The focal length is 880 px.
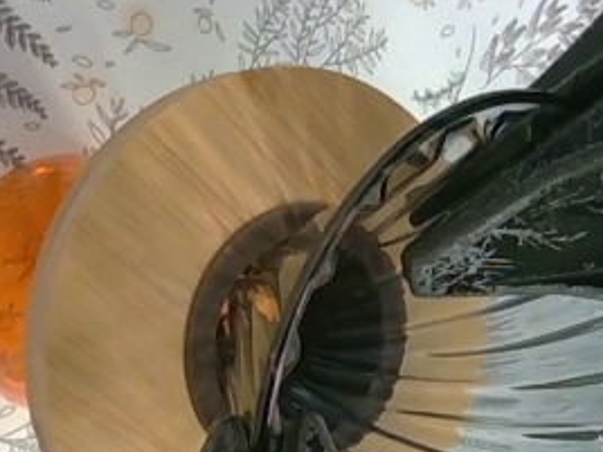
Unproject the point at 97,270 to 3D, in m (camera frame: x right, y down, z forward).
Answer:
(-0.039, 0.009, 0.167)

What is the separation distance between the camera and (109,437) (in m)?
0.170

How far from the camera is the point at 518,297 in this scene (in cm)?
19.6

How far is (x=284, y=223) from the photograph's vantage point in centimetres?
19.1

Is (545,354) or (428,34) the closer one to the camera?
(545,354)

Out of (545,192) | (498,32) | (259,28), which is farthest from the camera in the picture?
(498,32)

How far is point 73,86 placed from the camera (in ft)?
1.012

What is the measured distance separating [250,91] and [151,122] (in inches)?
0.93

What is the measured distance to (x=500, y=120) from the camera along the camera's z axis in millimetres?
162

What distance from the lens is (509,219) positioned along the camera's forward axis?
0.165 metres

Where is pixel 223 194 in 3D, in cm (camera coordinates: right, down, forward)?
(-1.6, -0.6, 18.2)

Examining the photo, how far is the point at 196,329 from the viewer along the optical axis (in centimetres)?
17.9

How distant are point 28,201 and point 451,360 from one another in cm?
16.0

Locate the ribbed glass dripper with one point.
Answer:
[507,435]

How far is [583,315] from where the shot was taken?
0.196 m

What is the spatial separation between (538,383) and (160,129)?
0.326 ft

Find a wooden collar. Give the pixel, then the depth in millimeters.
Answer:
(131, 304), 171 millimeters

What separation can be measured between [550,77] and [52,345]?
103 millimetres
